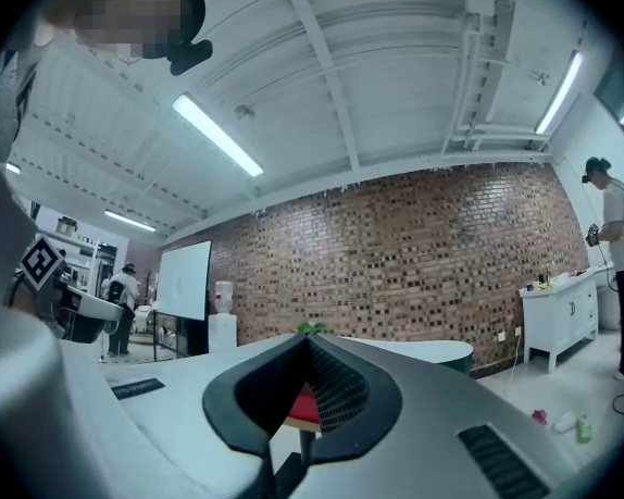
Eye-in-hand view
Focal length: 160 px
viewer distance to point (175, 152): 202.0 cm
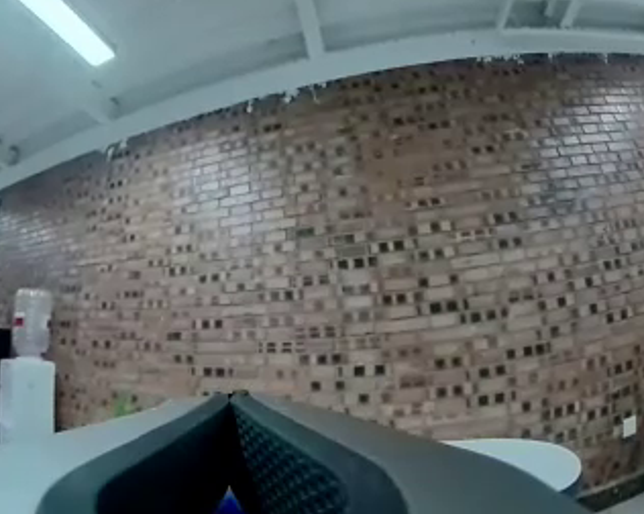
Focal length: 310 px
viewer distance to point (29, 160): 238.1 cm
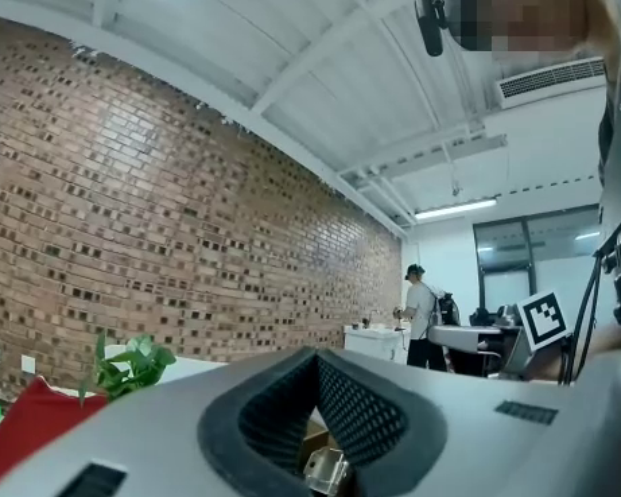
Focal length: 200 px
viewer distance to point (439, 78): 158.6 cm
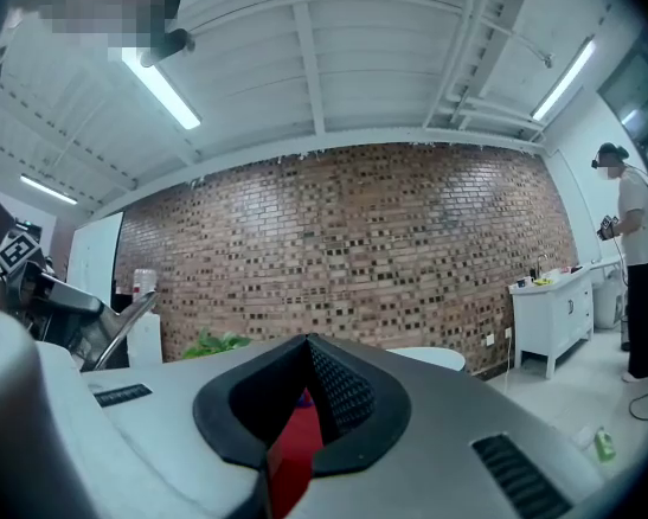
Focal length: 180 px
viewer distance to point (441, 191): 187.5 cm
